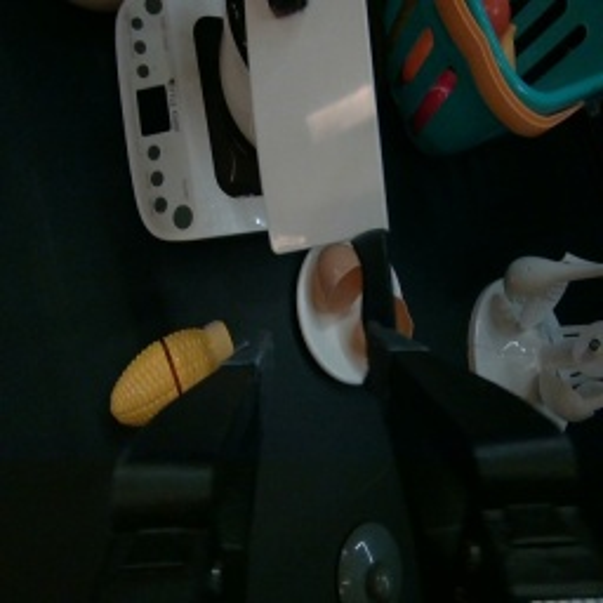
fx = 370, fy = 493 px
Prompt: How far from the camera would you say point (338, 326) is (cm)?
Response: 33.8 cm

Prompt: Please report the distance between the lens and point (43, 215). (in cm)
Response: 27.6 cm

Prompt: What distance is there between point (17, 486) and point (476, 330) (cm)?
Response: 41.2 cm

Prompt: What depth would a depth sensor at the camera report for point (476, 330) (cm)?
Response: 39.5 cm

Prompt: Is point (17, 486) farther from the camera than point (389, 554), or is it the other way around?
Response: Point (389, 554)

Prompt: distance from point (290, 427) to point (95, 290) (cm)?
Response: 17.5 cm

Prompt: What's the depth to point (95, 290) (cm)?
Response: 27.9 cm

